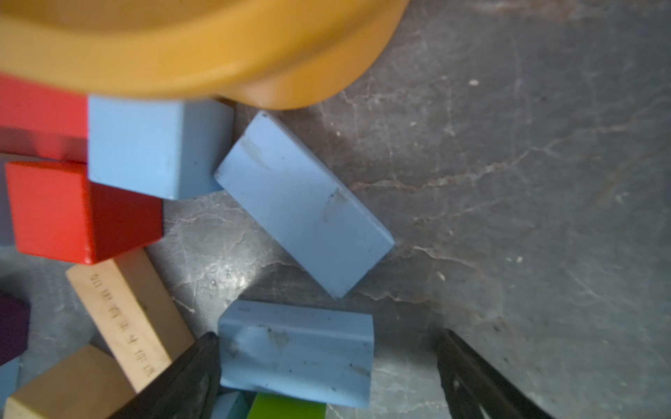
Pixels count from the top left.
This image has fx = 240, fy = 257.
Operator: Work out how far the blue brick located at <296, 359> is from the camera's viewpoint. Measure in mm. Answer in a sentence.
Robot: The camera sees the blue brick located at <296, 359> at a depth of 88 mm.
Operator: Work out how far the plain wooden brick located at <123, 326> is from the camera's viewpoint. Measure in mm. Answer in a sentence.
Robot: The camera sees the plain wooden brick located at <123, 326> at a depth of 97 mm.
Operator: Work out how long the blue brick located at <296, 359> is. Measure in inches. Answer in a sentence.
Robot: The maximum extent of the blue brick located at <296, 359> is roughly 2.3 in.
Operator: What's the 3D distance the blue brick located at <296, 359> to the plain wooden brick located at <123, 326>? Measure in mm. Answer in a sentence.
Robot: The blue brick located at <296, 359> and the plain wooden brick located at <123, 326> are 74 mm apart.
